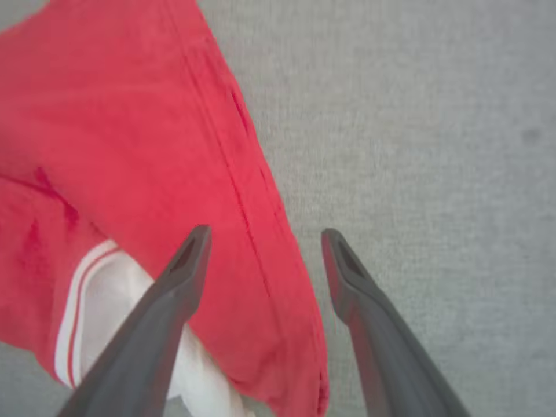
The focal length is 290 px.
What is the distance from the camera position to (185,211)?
0.483ft

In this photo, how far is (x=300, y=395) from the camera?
0.439ft

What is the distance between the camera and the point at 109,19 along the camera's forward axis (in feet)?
0.622

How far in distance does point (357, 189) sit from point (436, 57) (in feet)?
0.303

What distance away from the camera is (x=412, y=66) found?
0.168 meters

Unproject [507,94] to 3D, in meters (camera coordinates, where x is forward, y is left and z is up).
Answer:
(0.163, -0.126, 0.063)

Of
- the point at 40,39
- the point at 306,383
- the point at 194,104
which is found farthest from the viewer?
the point at 40,39

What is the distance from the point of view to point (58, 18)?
195 millimetres

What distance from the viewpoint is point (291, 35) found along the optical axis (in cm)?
17.8

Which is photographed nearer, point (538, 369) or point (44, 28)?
point (538, 369)

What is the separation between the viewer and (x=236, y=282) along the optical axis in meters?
0.140

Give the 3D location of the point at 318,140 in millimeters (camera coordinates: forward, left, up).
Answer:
(162, -23, 38)

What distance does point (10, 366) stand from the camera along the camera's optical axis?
158mm

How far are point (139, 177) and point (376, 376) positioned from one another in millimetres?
141

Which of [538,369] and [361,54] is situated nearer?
[538,369]

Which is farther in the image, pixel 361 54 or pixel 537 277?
pixel 361 54

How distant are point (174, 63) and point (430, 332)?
0.207 meters

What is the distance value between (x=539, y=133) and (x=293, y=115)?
0.131 m

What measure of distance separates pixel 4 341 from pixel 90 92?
154 millimetres

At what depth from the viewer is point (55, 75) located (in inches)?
7.12

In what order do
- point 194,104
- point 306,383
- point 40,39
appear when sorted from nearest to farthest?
point 306,383, point 194,104, point 40,39

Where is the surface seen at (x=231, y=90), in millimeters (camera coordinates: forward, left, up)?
(164, 27, 69)

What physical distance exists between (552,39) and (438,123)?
0.302 feet
